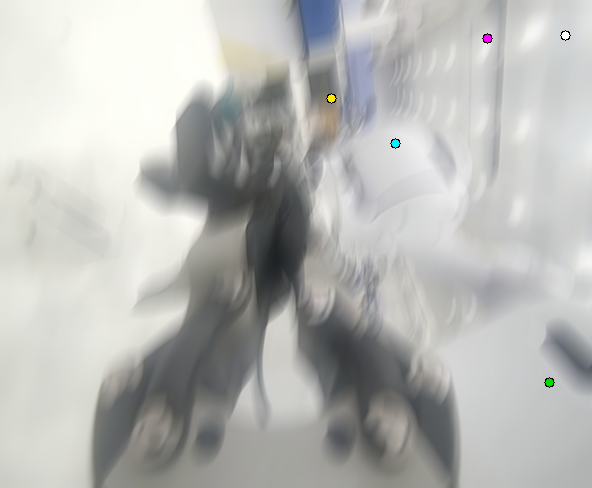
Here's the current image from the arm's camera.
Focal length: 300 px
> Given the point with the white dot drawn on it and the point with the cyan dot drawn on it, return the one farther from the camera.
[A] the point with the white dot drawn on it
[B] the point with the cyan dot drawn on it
A
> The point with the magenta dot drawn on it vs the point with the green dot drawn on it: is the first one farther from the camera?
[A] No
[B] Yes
B
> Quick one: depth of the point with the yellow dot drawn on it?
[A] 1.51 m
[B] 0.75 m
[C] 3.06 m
C
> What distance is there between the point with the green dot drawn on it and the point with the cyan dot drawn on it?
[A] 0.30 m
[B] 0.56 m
A
